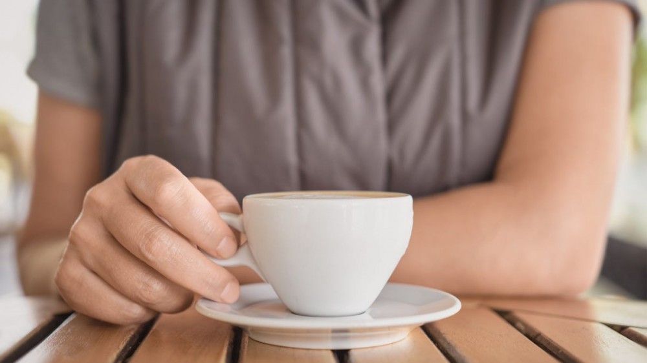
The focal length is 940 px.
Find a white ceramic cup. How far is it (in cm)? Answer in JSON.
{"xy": [324, 245], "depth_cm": 51.4}
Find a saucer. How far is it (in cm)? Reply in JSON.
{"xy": [333, 330], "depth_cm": 50.6}
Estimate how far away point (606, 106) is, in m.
0.761
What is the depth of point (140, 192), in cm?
54.8
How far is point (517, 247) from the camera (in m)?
0.699
